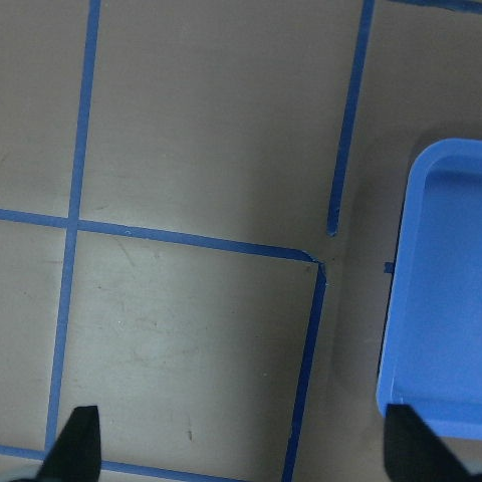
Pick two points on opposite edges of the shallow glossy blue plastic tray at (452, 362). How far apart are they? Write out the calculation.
Actual span ≈ 26.8 cm
Edges: (451, 140), (451, 435)
Span in the image = 435 − 140 = 295 px
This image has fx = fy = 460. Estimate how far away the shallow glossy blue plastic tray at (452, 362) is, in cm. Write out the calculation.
Distance = focal length × actual span ÷ span in the image = 460 × 26.8 ÷ 295 = 41.8 cm
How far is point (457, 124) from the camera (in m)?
0.42
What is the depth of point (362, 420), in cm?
45.6
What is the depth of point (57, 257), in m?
0.45
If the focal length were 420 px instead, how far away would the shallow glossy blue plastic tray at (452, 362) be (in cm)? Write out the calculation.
Distance = focal length × actual span ÷ span in the image = 420 × 26.8 ÷ 295 = 38.2 cm
